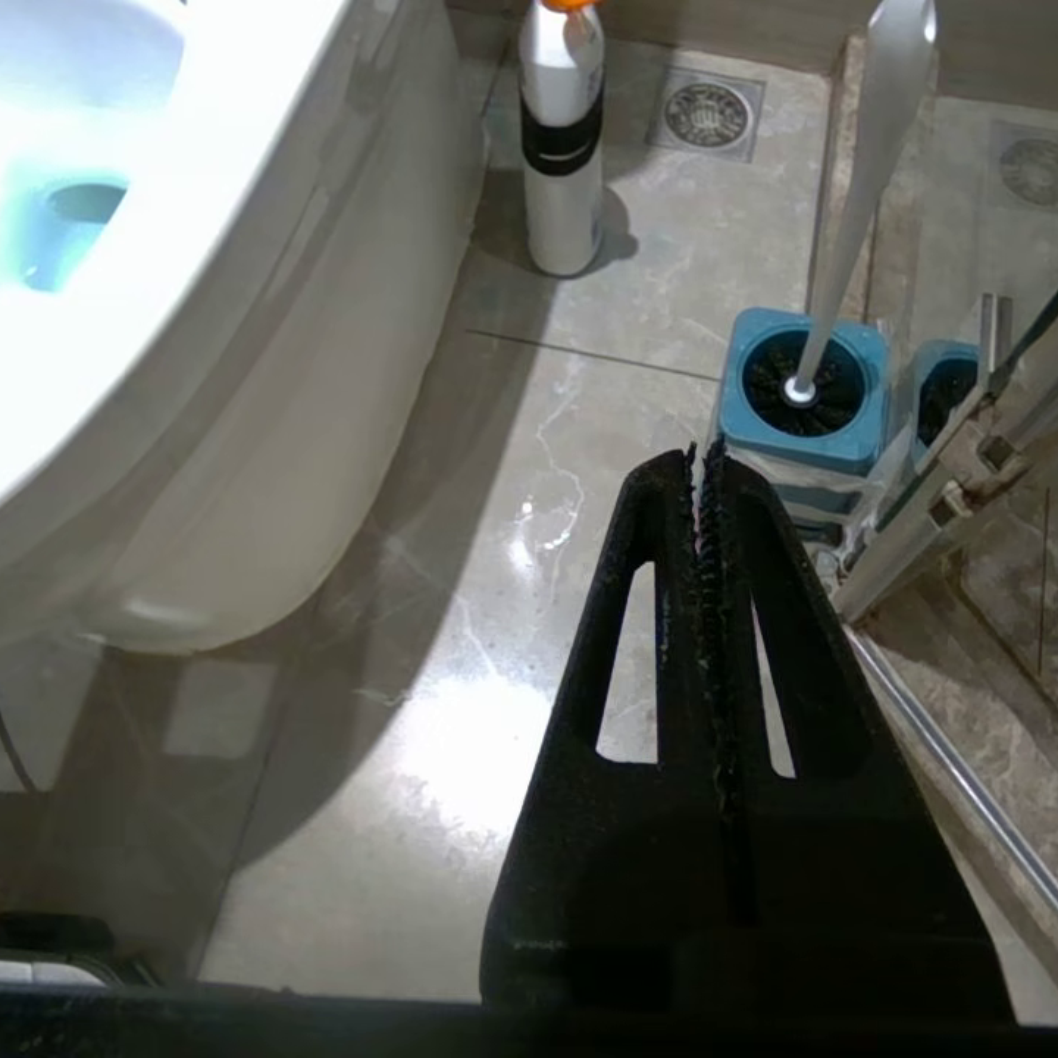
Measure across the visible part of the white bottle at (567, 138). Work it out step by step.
Actual size ~ 5.6 cm
Edge pixels: (522, 138), (600, 138)
Size in the image = 600 - 522 = 78 px
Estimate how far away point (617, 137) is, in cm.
88.8
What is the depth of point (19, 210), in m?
0.560
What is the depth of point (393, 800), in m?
0.672
